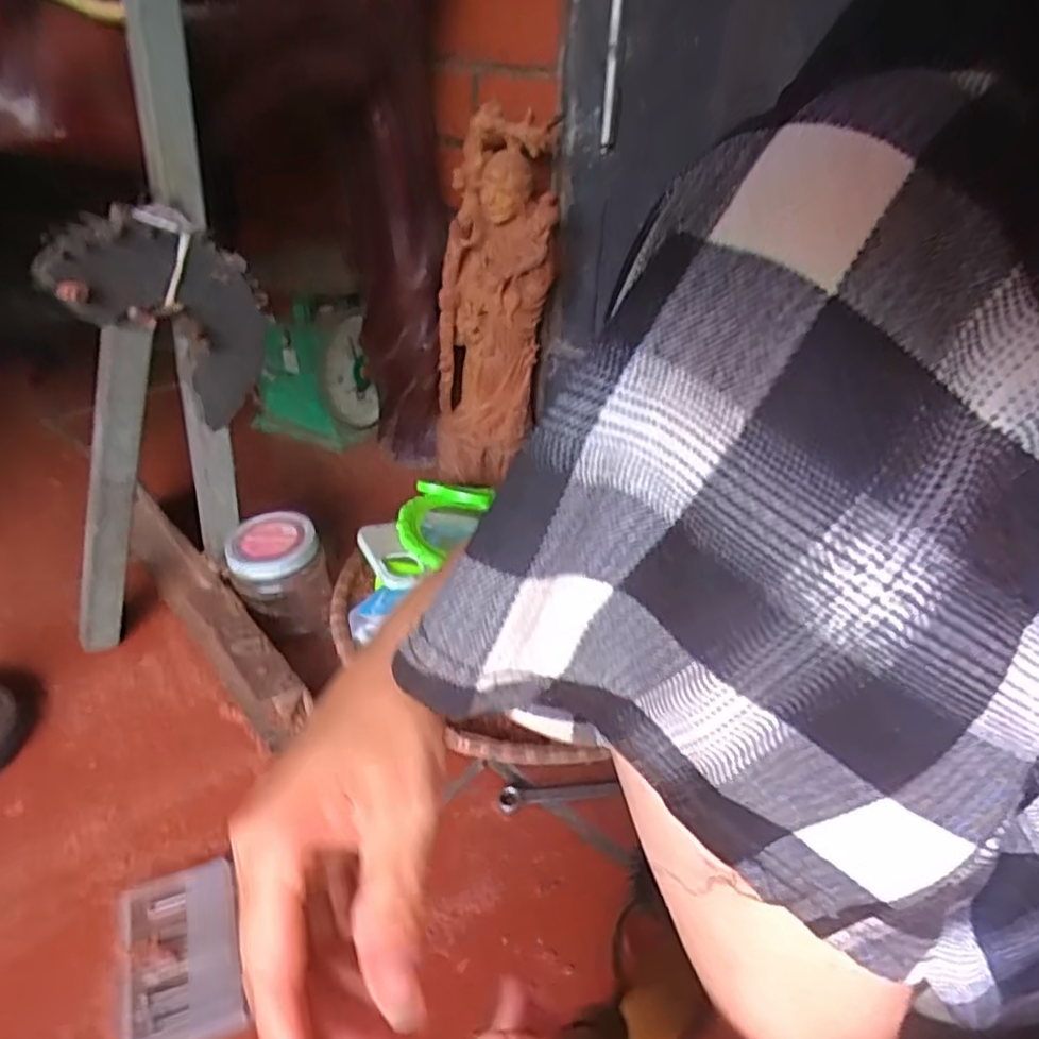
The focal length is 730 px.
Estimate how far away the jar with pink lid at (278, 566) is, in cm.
61.7
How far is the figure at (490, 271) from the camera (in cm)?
71.7
